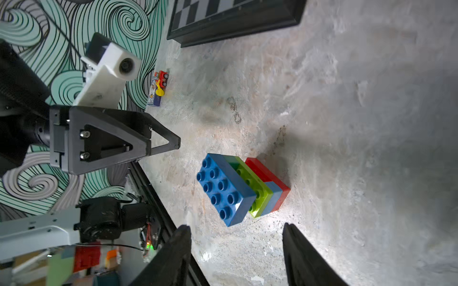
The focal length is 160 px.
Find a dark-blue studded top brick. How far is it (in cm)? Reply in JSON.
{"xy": [231, 195], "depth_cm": 13.4}
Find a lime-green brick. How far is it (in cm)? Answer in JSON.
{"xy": [263, 192], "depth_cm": 15.6}
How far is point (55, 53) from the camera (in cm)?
49.0
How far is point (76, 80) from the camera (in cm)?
53.2
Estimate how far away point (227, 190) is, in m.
0.141
